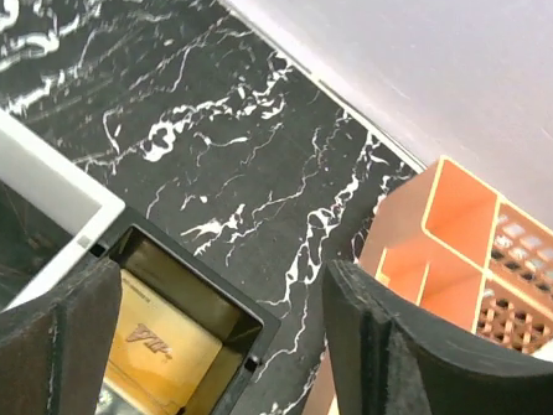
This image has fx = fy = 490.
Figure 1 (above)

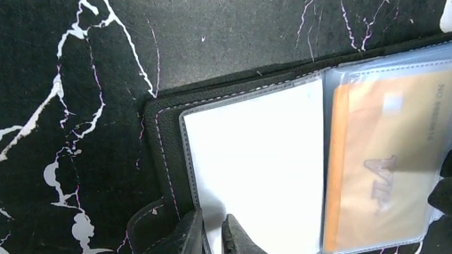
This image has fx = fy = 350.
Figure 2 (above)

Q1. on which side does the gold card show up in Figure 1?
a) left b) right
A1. a)

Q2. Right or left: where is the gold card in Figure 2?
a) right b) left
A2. a)

